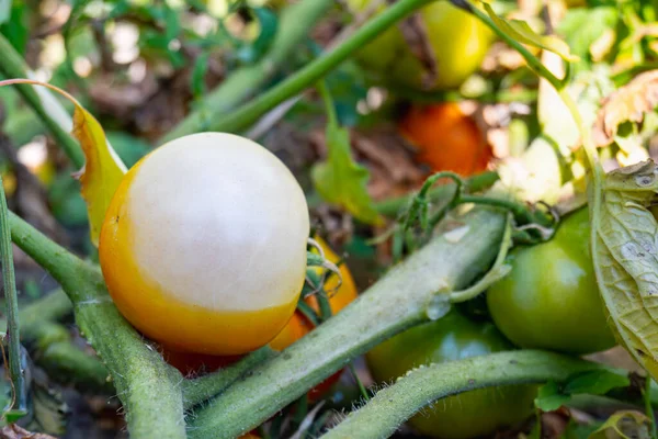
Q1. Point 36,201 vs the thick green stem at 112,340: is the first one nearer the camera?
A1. no

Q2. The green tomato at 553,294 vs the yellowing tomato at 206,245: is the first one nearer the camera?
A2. no

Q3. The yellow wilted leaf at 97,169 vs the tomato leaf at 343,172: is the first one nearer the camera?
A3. yes

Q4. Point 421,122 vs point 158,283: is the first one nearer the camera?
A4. no

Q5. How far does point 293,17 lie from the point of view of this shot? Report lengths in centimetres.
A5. about 51.0 cm

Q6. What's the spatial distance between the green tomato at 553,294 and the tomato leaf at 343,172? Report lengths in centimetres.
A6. about 13.2 cm

